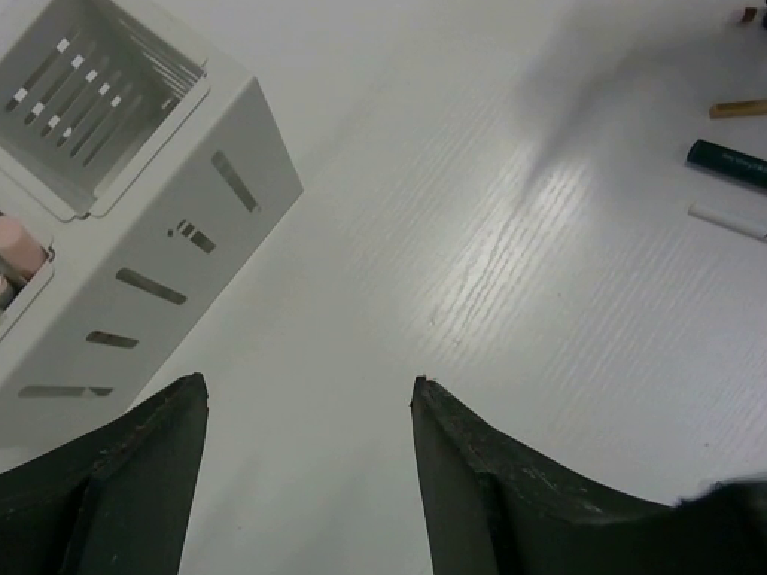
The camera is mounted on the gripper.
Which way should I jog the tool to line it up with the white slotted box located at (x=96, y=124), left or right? left
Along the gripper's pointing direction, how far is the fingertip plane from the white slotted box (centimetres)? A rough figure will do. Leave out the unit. 19
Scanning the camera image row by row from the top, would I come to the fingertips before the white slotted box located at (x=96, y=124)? no
